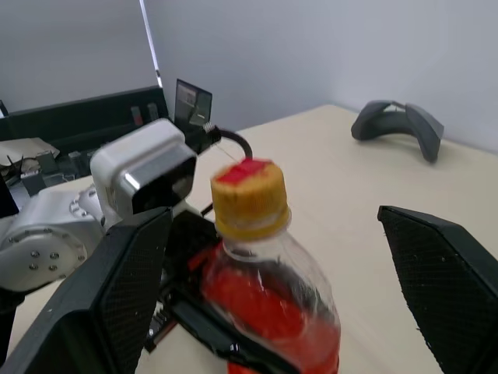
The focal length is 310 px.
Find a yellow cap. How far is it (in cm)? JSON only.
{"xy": [247, 190], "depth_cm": 11.4}
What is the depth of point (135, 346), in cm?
7.1
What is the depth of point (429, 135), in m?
0.50
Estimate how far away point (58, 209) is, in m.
0.23
